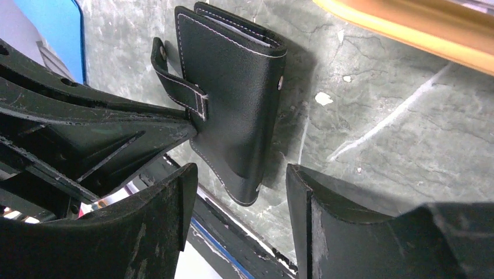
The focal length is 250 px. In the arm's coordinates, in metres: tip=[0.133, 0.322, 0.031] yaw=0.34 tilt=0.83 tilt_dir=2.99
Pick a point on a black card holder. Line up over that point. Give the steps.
Black card holder: at (232, 52)
Going straight down, the gripper lands at: (241, 169)
Offset right in the picture ≈ -0.003 m
Offset up in the picture ≈ 0.066 m
Picture right, in the arm's axes = (cos(yaw), sin(yaw)) = (cos(0.34), sin(0.34)) = (0.943, 0.333)
Picture up, in the arm's axes = (-sin(yaw), cos(yaw)) = (-0.333, 0.943)
Move = offset right × picture right + offset up × picture up = -0.003 × (0.943, 0.333) + 0.066 × (-0.333, 0.943) = (-0.025, 0.061) m
New position = tip + move = (0.133, 0.322) + (-0.025, 0.061) = (0.108, 0.383) m
Length of the move = √((-0.025)² + 0.061²) = 0.066 m
Lined up to begin with (within 0.02 m)? 0.066 ≥ 0.02, so no
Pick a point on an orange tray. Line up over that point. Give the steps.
Orange tray: at (441, 27)
Going straight down, the gripper lands at: (241, 169)
Offset right in the picture ≈ 0.077 m
Offset up in the picture ≈ 0.084 m
Picture right, in the arm's axes = (cos(yaw), sin(yaw)) = (cos(0.34), sin(0.34)) = (0.943, 0.333)
Picture up, in the arm's axes = (-sin(yaw), cos(yaw)) = (-0.333, 0.943)
Move = offset right × picture right + offset up × picture up = 0.077 × (0.943, 0.333) + 0.084 × (-0.333, 0.943) = (0.045, 0.105) m
New position = tip + move = (0.133, 0.322) + (0.045, 0.105) = (0.178, 0.427) m
Length of the move = √(0.045² + 0.105²) = 0.114 m
Lined up to begin with (within 0.02 m)? 0.114 ≥ 0.02, so no
